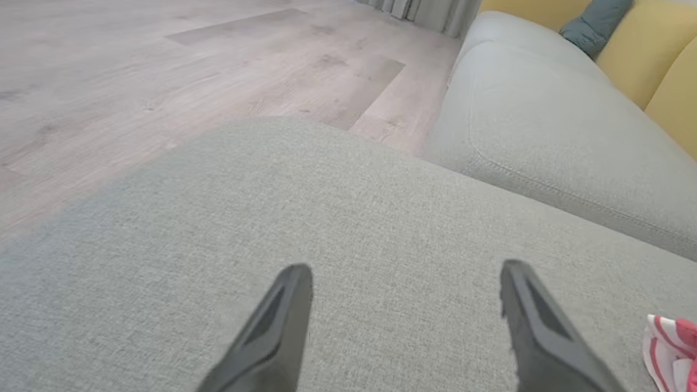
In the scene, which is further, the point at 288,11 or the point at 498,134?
the point at 288,11

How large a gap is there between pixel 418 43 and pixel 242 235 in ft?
9.667

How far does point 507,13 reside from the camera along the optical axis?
2702mm

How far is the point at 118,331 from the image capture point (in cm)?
22.9

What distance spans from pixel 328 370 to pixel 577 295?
20.0 cm

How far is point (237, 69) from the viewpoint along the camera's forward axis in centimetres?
167.1

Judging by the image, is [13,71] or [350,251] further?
[13,71]

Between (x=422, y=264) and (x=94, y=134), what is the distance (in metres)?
0.986

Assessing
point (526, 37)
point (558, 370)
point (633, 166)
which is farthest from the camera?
point (526, 37)

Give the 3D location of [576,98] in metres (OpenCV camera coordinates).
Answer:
(0.499, -0.217, 1.018)

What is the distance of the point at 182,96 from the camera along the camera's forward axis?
138.3cm

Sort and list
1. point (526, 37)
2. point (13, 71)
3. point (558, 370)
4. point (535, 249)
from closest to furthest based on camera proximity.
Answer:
1. point (558, 370)
2. point (535, 249)
3. point (13, 71)
4. point (526, 37)

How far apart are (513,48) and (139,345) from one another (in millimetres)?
1469

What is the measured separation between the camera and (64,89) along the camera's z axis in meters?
1.229

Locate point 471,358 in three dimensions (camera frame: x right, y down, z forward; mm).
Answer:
(67, 89, 251)

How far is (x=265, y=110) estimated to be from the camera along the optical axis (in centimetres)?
144.8

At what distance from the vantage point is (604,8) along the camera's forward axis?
2217 mm

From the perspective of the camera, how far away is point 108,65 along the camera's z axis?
1424 millimetres

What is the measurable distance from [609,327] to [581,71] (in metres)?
1.444

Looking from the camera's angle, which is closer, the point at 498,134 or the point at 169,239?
the point at 169,239

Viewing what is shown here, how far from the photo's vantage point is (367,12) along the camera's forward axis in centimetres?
344.4

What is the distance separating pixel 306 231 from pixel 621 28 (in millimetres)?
2307

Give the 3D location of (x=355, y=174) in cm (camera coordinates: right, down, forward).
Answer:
(0.7, -1.8, 41.9)
